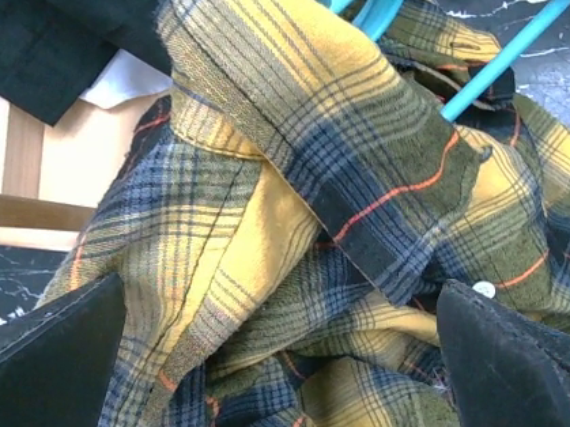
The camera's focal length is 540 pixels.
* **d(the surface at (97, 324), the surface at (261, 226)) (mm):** 48
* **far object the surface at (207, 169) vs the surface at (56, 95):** surface at (56, 95)
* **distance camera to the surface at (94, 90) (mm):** 454
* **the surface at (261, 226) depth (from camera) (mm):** 142
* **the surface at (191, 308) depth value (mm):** 141
